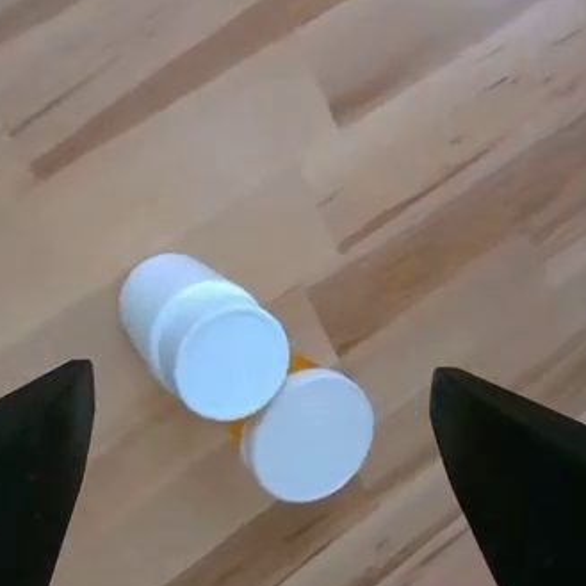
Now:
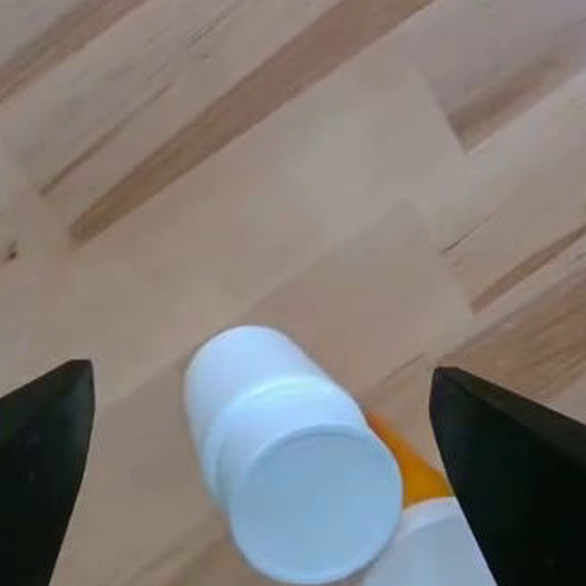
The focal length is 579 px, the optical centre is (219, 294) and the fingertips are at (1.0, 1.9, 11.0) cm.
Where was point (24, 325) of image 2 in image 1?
out of view
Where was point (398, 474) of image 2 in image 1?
[286, 351]
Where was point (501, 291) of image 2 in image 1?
[359, 238]
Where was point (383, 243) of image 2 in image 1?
[277, 195]
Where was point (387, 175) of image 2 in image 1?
[282, 143]
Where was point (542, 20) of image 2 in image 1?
[399, 37]
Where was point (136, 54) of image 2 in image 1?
[96, 27]
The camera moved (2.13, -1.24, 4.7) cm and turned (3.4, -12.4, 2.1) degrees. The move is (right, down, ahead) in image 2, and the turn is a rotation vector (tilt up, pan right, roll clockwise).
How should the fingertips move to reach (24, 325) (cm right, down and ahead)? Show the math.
Same point in image 1: out of view, so can't triangulate
Depth by eye ≈ 16.7 cm
Right of the camera = (x - centre x) * depth / focal length = (24 - 219) * 16.7 / 579 = -5.6 cm
Down from the camera = (y - centre y) * depth / focal length = (325 - 294) * 16.7 / 579 = 0.9 cm
From the fingertips = (right, down, depth) - fingertips = (-5.6, 0.9, 16.7) - (1.0, 1.9, 11.0) = (-6.6, -1.0, 5.7) cm
Would the fingertips close on that exact spot? no
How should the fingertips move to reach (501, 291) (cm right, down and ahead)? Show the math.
Same point in image 1: (359, 238)
Lens distortion: small
With the camera's turn undone = (359, 238) rotated by (-3.4, 12.4, -2.1) degrees = (499, 262)
Disparity in y = 262 - 291 = -29 px
Pixels from centre = 262 - 294 = -32 px
Depth = (focal length * move down - pixels from centre * move ahead) / disparity = (579 * (-1.24) - (-32) * 4.7) / (-29) = (-717.96 - (-150.4)) / (-29) = -567.56 / (-29) = 19.6 cm
Right of the camera = (x - centre x) * depth / focal length = (501 - 219) * 19.6 / 579 = 9.5 cm
Down from the camera = (y - centre y) * depth / focal length = (291 - 294) * 19.6 / 579 = -0.1 cm
From the fingertips = (right, down, depth) - fingertips = (9.5, -0.1, 19.6) - (1.0, 1.9, 11.0) = (8.5, -2.0, 8.6) cm
Would the fingertips close on that exact spot? no
